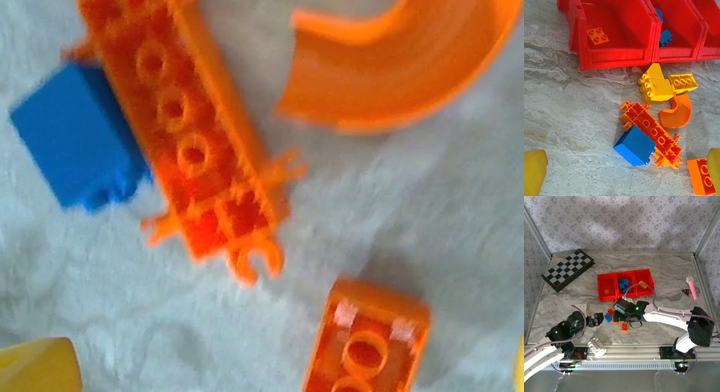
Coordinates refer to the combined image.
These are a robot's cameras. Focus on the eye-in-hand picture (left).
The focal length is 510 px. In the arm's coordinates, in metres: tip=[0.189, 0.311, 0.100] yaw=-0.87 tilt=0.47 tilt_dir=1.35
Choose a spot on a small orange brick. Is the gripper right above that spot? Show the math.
Small orange brick: at (362, 367)
Where the gripper would land: (368, 252)
Offset right in the image ≈ 0.001 m
Offset up in the image ≈ -0.031 m
Image right, in the arm's axes = (cos(yaw), sin(yaw)) = (cos(-0.87), sin(-0.87)) = (0.645, -0.764)
Image up, in the arm's axes = (-sin(yaw), cos(yaw)) = (0.764, 0.645)
Move = offset right · image right + offset up · image up = 0.001 · (0.645, -0.764) + (-0.031) · (0.764, 0.645) = (-0.023, -0.021) m
Goal = tip + move = (0.189, 0.311) + (-0.023, -0.021) = (0.166, 0.290) m
Length of the move = √((-0.023)² + (-0.021)²) = 0.031 m
Lined up (within 0.02 m)? 0.031 ≥ 0.02, so no
